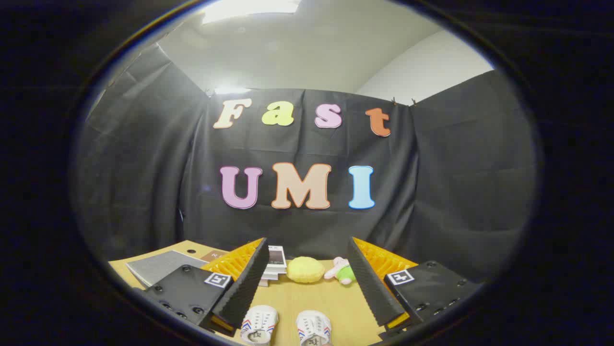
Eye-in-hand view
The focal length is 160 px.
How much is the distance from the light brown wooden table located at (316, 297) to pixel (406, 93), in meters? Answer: Just about 1.954 m.
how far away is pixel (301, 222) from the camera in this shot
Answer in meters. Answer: The camera is 0.991 m from pixel (301, 222).
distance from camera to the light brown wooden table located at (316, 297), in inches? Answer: Maybe 16.8 in.
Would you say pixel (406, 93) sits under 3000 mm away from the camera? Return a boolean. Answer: true
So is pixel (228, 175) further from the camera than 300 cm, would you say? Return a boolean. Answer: false
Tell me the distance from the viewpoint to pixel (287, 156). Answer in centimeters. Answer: Estimated at 106.5 cm.
